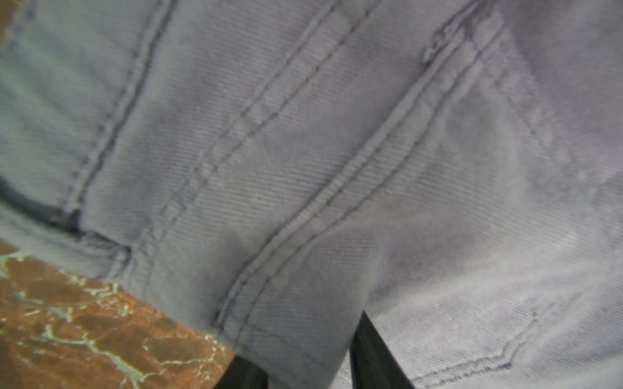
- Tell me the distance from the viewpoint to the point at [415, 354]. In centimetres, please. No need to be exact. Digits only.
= 10
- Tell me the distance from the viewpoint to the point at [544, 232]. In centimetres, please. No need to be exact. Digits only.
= 8
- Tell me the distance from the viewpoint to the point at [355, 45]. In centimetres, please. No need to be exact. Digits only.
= 6
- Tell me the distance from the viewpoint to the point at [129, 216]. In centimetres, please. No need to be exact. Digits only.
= 7
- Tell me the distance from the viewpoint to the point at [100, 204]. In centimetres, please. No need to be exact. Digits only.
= 6
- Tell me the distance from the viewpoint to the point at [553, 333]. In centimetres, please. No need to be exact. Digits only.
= 10
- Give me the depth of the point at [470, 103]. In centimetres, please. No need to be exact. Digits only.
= 7
